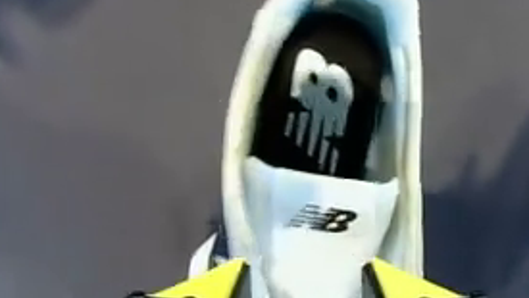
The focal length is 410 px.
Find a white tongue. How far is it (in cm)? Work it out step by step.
Position in the image: (318, 225)
Opposite edges: (255, 231), (377, 251)
Span in the image = sqrt((377 - 255)^2 + (251 - 231)^2) = 124 px
Actual span ≈ 4.4 cm
Distance from the camera = focal length * actual span / span in the image = 410 * 4.4 / 124 = 14.5 cm
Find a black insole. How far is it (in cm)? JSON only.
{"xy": [318, 110], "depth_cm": 19.8}
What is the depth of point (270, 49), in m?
0.156
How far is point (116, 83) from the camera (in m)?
0.235
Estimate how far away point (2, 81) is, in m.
0.230
